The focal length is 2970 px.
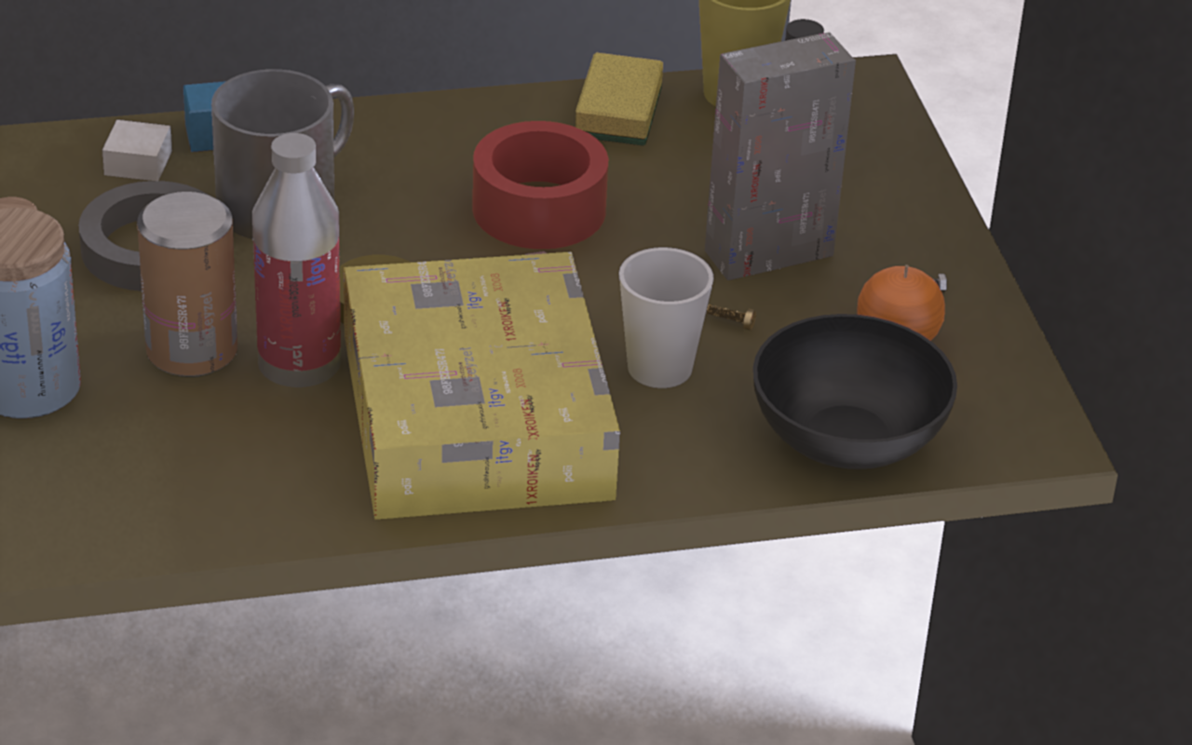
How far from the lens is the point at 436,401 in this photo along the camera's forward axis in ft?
6.634

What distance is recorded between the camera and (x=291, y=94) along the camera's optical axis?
2284 millimetres

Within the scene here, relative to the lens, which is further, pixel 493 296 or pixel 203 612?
pixel 203 612

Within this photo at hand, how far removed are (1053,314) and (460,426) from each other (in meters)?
0.712

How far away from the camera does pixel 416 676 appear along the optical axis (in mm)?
3112

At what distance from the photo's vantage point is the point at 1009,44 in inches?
162.53

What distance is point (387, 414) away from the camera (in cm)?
200.9

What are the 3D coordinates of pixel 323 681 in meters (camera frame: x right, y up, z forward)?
(-0.285, -0.323, 3.101)

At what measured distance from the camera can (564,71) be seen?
2.865 m

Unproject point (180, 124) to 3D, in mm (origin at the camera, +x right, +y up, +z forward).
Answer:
(-334, 199, 2382)

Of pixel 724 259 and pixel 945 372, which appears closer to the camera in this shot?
pixel 945 372

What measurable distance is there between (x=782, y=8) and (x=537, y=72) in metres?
0.529

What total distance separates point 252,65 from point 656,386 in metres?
0.798

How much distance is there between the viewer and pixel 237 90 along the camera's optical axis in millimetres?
2268

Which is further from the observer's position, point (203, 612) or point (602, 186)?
point (203, 612)

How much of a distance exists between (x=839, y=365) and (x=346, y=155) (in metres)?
0.463

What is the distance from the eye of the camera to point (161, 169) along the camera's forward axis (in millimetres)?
2327
